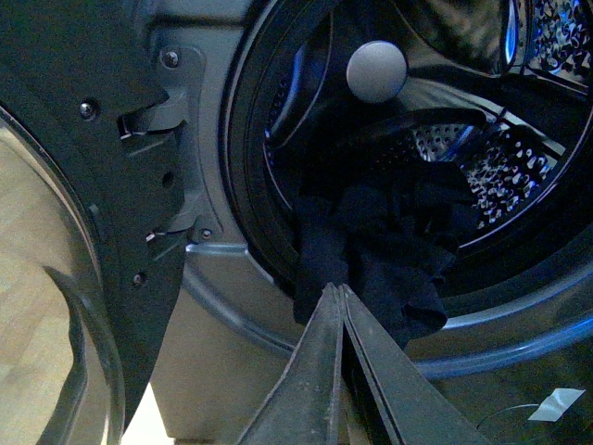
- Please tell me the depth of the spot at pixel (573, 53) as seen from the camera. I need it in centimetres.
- roughly 54.1 cm
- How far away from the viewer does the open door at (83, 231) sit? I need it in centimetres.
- roughly 20.5 cm
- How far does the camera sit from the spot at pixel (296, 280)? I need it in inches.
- roughly 14.5 in
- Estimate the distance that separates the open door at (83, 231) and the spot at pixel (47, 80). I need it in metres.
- roughly 0.079 m
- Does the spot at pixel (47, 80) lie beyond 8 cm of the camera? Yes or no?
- yes
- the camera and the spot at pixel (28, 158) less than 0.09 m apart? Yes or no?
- no
